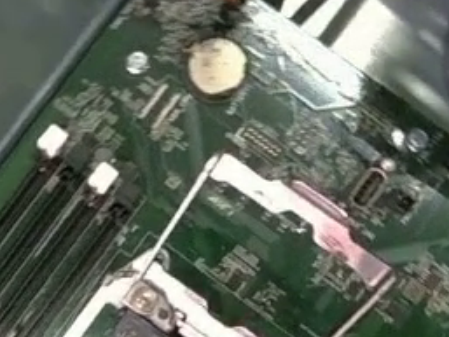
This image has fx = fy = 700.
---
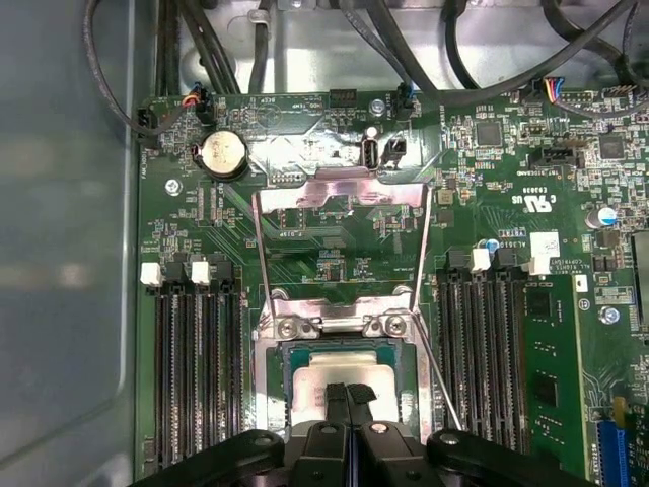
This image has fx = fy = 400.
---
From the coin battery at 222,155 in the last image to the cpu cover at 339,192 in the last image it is 5 centimetres.
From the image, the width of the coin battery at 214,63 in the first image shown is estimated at 2 centimetres.
